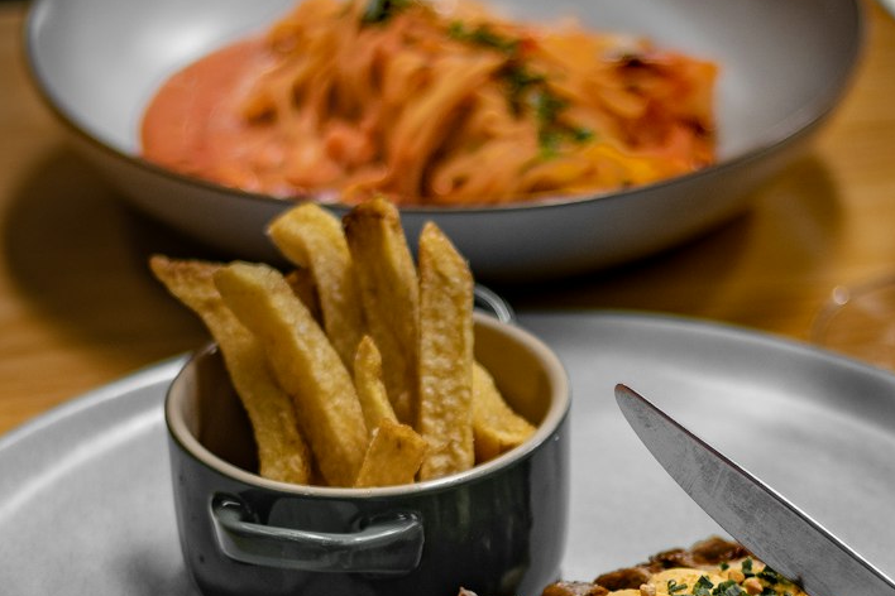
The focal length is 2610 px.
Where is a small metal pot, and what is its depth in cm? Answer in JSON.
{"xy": [368, 532], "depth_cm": 59.1}
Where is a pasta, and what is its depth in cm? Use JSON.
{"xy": [431, 104], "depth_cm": 78.4}
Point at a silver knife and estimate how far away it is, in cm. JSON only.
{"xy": [851, 582], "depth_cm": 56.1}
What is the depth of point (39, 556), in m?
0.64
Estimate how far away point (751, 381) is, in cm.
70.7
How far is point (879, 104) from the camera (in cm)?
89.0
